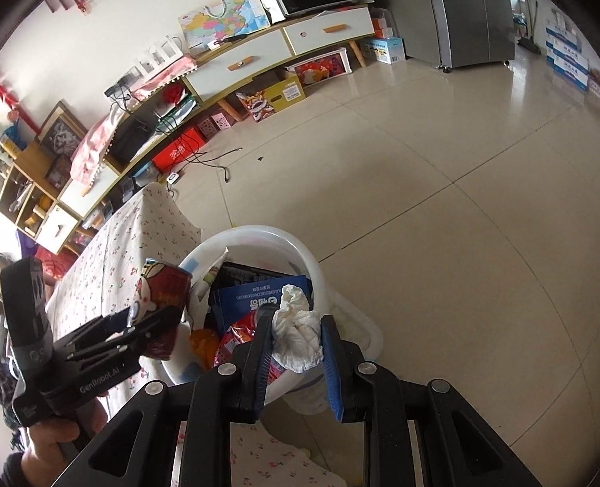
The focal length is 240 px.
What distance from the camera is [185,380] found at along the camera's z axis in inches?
7.22

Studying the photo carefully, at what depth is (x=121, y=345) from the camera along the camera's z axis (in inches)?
4.69

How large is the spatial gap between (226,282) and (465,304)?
450 mm

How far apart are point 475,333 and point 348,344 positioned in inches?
17.58

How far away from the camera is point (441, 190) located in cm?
54.9

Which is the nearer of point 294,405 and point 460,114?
point 294,405

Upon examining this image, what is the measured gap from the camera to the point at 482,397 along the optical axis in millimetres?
295

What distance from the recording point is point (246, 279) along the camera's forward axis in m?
0.26

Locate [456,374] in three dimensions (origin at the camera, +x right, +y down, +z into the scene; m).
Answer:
(0.300, 0.242, 0.343)

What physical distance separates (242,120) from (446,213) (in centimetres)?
103.7

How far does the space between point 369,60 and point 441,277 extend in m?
1.33

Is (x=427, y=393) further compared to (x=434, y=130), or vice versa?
(x=434, y=130)

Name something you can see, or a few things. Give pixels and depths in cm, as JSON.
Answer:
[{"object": "blue packet", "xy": [252, 295], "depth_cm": 22.6}, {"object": "bin", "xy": [306, 260], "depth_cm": 21.7}, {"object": "can", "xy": [162, 299], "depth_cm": 18.8}, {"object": "crumpled white tissue", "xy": [297, 334], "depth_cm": 10.8}]

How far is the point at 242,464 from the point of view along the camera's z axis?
182mm

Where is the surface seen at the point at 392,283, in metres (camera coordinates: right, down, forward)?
(0.194, 0.082, 0.480)

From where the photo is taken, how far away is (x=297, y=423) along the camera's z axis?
39.2cm

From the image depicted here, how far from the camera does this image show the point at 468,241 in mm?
461

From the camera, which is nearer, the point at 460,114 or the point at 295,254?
the point at 295,254
